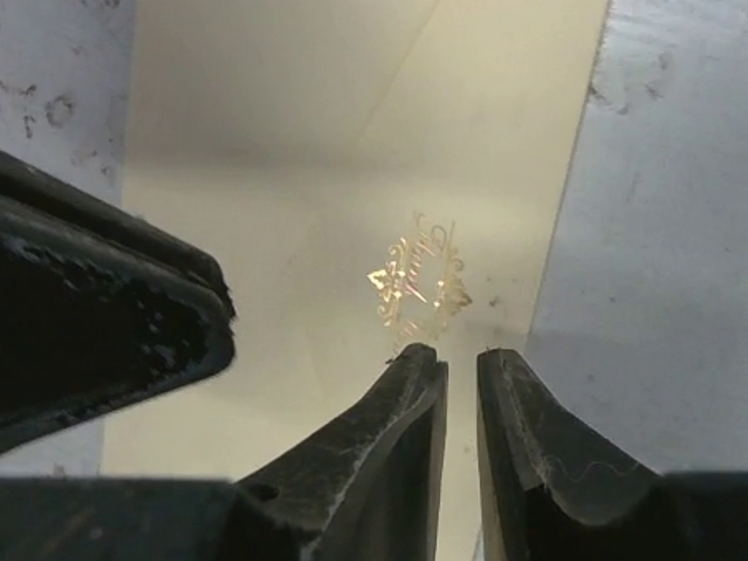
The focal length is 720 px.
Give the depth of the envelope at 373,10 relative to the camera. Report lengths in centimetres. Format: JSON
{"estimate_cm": 16.3}
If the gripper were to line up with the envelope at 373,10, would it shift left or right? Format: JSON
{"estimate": "left"}
